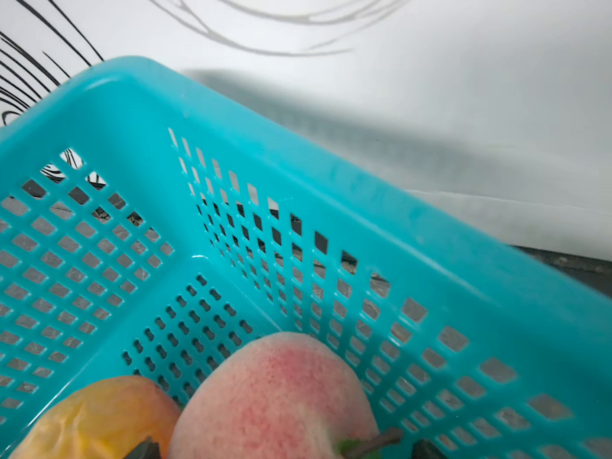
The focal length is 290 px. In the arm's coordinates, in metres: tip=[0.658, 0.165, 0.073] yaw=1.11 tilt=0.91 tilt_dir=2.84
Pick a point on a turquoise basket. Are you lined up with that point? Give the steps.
Turquoise basket: at (46, 286)
Going straight down, the gripper lands at: (286, 424)
Offset right in the picture ≈ -0.130 m
Offset up in the picture ≈ 0.057 m
Picture right, in the arm's axes = (cos(yaw), sin(yaw)) = (cos(1.11), sin(1.11)) = (0.445, 0.896)
Picture up, in the arm's axes = (-sin(yaw), cos(yaw)) = (-0.896, 0.445)
Move = offset right × picture right + offset up × picture up = -0.130 × (0.445, 0.896) + 0.057 × (-0.896, 0.445) = (-0.109, -0.091) m
Target = tip + move = (0.658, 0.165) + (-0.109, -0.091) = (0.549, 0.074) m
Length of the move = √((-0.109)² + (-0.091)²) = 0.142 m
Lined up (within 0.02 m)? 0.142 ≥ 0.02, so no
